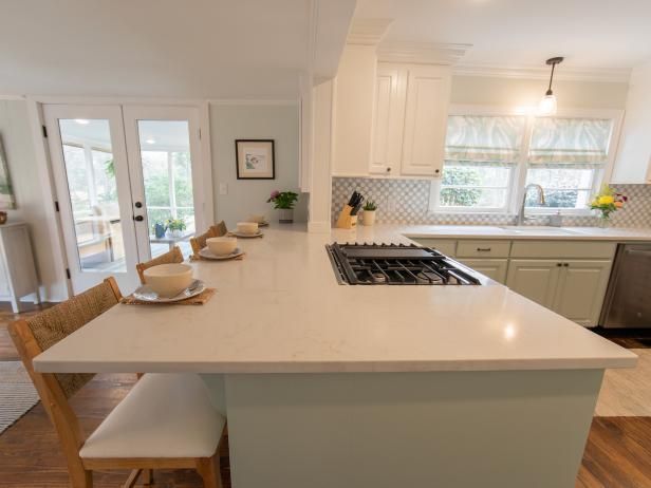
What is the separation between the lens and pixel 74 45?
5.99ft

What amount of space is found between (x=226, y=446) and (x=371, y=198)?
2.32 meters

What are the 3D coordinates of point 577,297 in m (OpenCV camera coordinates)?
(2.26, 0.48, 2.57)

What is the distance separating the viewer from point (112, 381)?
1926mm

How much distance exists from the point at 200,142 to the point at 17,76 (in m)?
1.42

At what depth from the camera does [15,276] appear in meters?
2.84

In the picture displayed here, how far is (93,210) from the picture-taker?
3.15m

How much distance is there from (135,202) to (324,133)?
2.32m

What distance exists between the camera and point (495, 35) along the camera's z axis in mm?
2148

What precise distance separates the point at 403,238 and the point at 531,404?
4.69 ft

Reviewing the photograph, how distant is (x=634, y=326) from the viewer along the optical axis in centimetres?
261

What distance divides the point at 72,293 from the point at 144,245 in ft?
3.23

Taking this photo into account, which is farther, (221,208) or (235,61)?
(221,208)

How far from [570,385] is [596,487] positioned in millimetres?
1165

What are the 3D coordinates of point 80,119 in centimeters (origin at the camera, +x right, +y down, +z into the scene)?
(-251, -127, 294)

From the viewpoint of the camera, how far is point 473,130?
9.39ft

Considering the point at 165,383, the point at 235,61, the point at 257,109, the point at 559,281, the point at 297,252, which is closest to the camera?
the point at 165,383

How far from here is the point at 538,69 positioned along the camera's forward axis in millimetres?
2723

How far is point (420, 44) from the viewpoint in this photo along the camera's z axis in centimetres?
229

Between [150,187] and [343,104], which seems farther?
[150,187]

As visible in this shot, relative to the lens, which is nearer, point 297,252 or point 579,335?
point 579,335

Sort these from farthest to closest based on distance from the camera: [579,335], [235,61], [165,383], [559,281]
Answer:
1. [559,281]
2. [235,61]
3. [165,383]
4. [579,335]

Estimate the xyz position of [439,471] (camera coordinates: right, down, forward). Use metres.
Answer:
(0.28, 0.57, 0.72)
